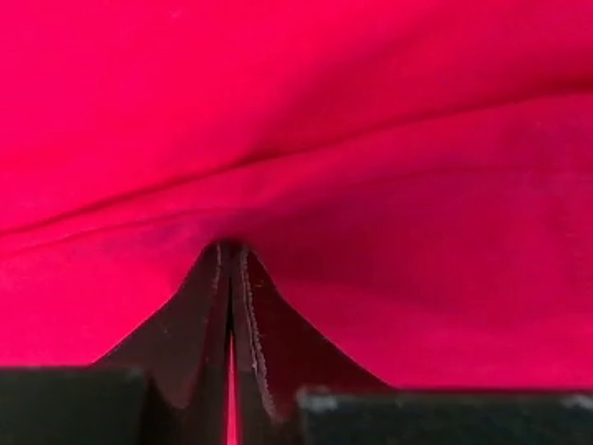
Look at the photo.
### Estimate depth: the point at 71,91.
13.3 centimeters

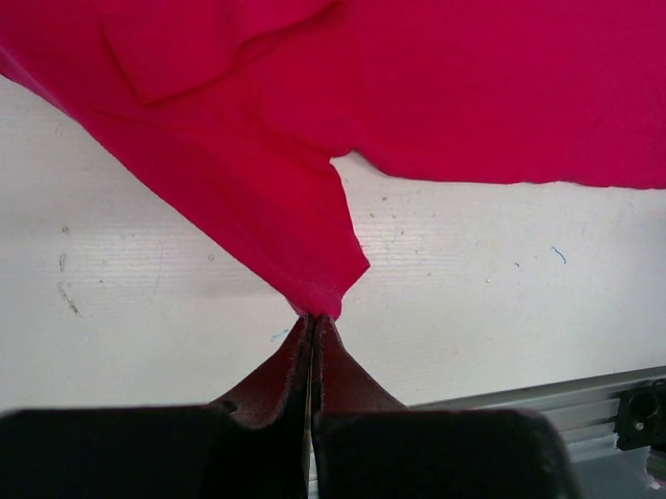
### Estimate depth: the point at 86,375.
28.9 centimeters

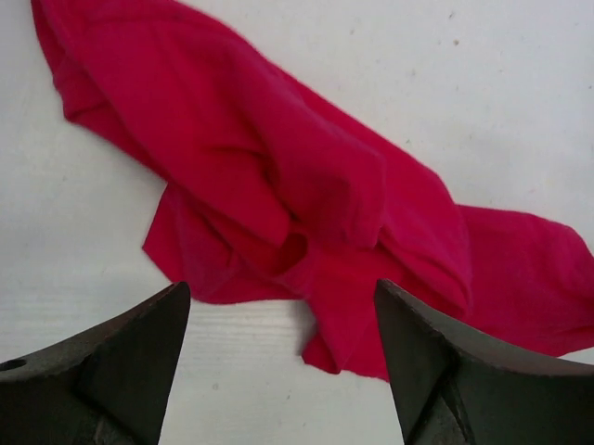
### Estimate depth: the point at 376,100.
33.4 centimeters

